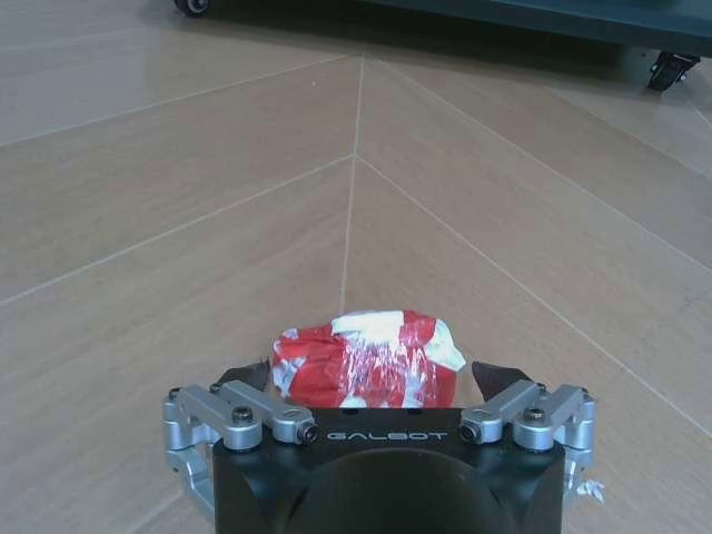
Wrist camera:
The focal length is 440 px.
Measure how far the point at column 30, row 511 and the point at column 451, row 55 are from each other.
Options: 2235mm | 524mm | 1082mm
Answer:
524mm
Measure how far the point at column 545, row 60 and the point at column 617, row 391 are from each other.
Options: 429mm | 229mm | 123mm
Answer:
429mm
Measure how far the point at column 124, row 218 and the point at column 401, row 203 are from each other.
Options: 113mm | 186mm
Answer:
186mm
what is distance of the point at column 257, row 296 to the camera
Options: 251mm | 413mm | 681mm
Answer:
251mm
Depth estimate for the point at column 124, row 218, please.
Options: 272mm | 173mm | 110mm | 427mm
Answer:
272mm
